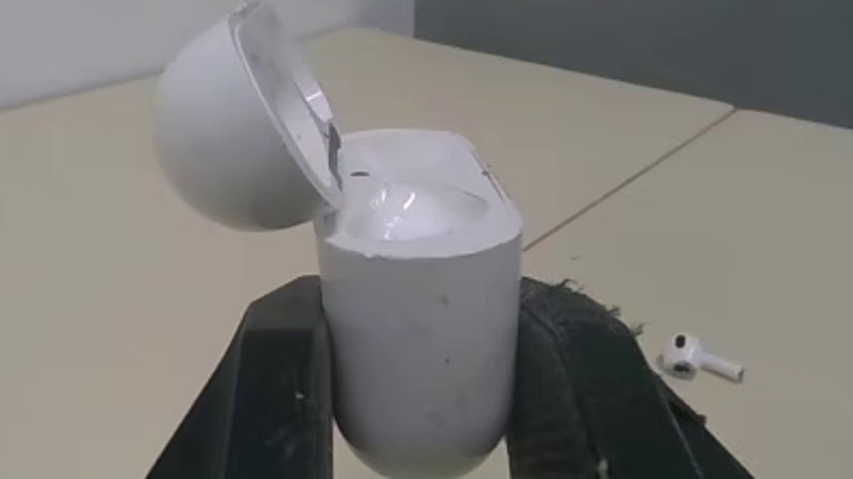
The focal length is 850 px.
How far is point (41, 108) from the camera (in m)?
0.630
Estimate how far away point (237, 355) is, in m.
0.075
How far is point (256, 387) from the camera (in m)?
0.071
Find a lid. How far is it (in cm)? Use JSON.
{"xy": [248, 142], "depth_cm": 7.7}
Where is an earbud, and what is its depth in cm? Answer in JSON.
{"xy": [682, 357], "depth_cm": 32.2}
